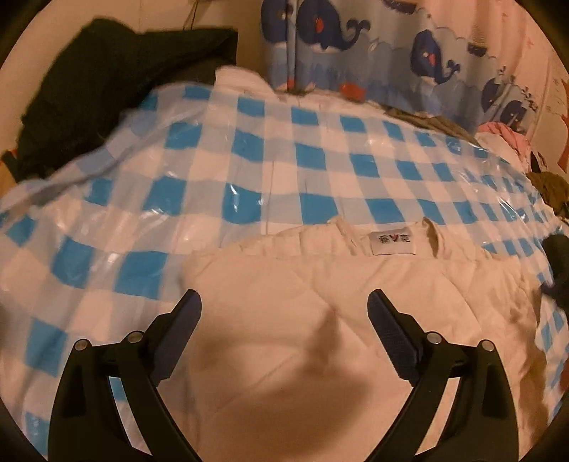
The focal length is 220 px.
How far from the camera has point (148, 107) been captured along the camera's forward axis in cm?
30.4

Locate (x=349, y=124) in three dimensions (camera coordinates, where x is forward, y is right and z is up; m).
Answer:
(0.418, 0.143, 0.232)

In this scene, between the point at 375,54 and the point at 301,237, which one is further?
the point at 375,54

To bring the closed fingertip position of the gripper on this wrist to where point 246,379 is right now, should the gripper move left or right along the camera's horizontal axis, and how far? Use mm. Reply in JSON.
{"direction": "left", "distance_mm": 26}

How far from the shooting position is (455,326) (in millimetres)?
161

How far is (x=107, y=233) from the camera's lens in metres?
0.196

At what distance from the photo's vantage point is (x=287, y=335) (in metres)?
0.160

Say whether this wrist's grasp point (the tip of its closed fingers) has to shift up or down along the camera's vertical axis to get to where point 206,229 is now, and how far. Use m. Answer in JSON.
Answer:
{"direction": "up", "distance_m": 0.038}

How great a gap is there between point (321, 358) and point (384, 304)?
86 mm

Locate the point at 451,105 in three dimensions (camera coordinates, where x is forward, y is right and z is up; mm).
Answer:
(600, 707, 531)

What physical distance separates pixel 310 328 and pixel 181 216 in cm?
18.9

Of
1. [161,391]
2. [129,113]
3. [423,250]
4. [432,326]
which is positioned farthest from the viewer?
[129,113]

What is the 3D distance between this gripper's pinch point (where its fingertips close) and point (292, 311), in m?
0.053

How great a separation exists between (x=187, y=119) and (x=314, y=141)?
22.6cm

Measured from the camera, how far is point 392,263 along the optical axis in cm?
21.0

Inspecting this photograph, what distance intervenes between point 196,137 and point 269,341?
11.68 inches

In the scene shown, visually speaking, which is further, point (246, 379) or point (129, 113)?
point (129, 113)

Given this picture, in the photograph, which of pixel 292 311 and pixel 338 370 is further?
pixel 292 311

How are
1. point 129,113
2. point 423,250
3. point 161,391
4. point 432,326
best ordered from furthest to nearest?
point 129,113 > point 423,250 > point 432,326 > point 161,391

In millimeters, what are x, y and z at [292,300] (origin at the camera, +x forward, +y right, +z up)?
(180, 9, -58)

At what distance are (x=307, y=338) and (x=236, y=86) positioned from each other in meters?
0.478

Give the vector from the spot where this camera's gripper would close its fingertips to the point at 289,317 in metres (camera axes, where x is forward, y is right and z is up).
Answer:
(0.039, 0.006, -0.034)

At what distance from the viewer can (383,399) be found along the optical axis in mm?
121

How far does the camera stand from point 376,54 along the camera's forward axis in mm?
511

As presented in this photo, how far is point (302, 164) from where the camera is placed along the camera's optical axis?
34.4 cm

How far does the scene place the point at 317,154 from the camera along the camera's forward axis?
361 mm

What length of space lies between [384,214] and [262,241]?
0.661ft
